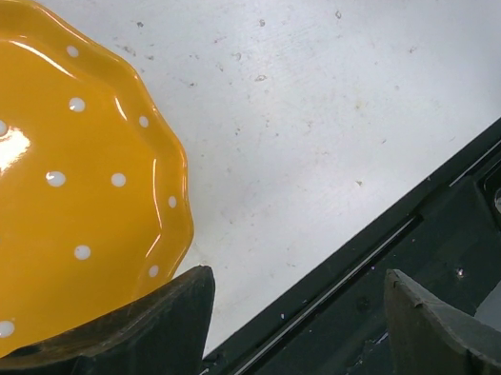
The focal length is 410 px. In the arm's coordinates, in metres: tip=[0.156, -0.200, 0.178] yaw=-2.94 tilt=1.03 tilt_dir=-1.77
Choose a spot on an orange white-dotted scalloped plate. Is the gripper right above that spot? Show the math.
Orange white-dotted scalloped plate: at (51, 227)
Where the gripper would land: (178, 258)
Error right in the image ≈ -0.078 m
Error up in the image ≈ 0.019 m
Image right, in the arm's axes = (cos(yaw), sin(yaw)) = (cos(-2.94), sin(-2.94)) = (-0.980, -0.200)
Image up, in the arm's axes = (-sin(yaw), cos(yaw)) = (0.200, -0.980)
Move = error right * image right + error up * image up = -0.078 * (-0.980, -0.200) + 0.019 * (0.200, -0.980) = (0.080, -0.003) m
New position = tip + move = (0.156, -0.200) + (0.080, -0.003) = (0.236, -0.203) m
Distance to move = sqrt(0.080^2 + (-0.003)^2) = 0.080 m
Lined up (within 0.02 m)? 0.080 >= 0.02, so no
